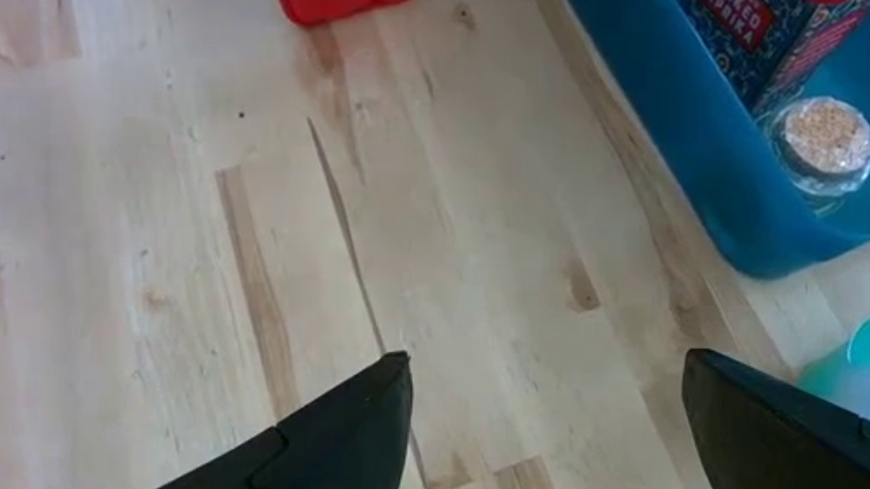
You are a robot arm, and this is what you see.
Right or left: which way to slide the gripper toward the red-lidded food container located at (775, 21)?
right
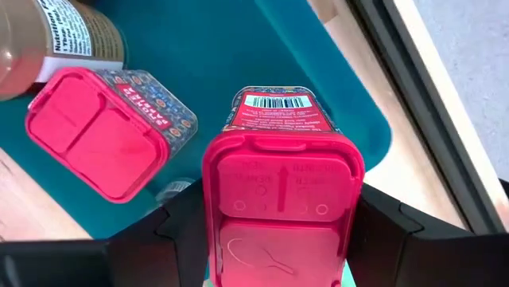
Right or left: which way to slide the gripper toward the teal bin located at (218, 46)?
left
